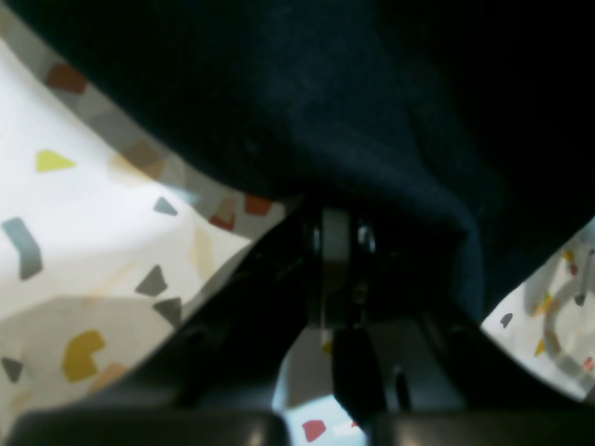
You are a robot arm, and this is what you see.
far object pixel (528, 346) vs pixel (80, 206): Pixel (528, 346)
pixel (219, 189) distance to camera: 0.10 m
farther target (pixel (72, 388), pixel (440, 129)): Pixel (440, 129)
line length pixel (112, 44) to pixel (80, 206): 0.04 m
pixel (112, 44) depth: 0.09 m
